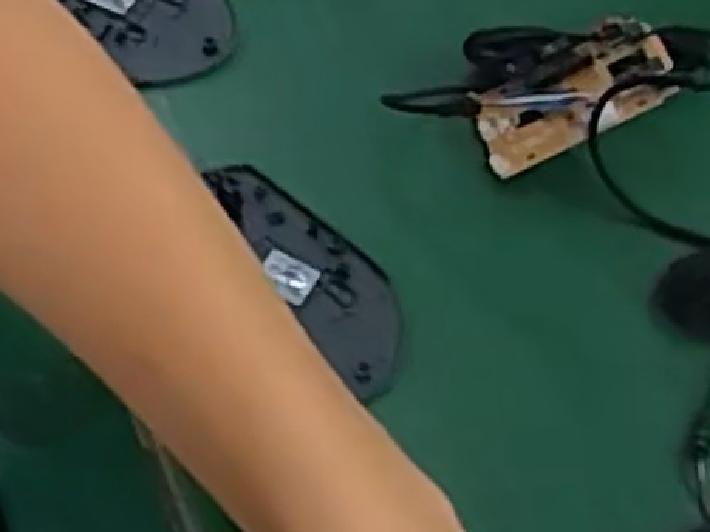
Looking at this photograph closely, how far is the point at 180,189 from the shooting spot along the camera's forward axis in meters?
0.323

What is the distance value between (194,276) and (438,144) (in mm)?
202

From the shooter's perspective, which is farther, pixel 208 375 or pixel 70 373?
pixel 70 373

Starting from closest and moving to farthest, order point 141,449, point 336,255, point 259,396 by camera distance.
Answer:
point 259,396 → point 141,449 → point 336,255

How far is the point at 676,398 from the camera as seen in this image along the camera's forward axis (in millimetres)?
443

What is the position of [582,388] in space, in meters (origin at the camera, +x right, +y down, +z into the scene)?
(0.085, 0.046, 0.448)

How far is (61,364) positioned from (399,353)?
0.124 meters

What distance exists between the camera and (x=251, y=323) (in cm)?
31.8

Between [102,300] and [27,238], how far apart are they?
26mm

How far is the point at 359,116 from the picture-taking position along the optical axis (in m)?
0.495

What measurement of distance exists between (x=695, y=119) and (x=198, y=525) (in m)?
0.266

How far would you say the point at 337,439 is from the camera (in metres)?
0.317

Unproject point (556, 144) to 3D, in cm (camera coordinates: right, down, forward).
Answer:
(8.1, -4.9, 47.6)

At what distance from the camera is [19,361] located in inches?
16.52

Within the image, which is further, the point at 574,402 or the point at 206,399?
the point at 574,402

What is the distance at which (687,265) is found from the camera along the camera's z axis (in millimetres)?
464

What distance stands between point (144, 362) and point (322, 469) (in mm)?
56

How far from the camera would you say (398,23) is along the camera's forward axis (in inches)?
20.60

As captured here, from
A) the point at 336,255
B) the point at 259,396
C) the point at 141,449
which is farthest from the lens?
the point at 336,255

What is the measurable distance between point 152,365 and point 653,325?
0.218 meters

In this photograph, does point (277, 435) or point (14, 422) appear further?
point (14, 422)

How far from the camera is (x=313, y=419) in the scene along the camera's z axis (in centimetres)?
31.6

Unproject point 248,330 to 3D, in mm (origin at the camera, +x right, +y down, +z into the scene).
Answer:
(-29, 17, 317)
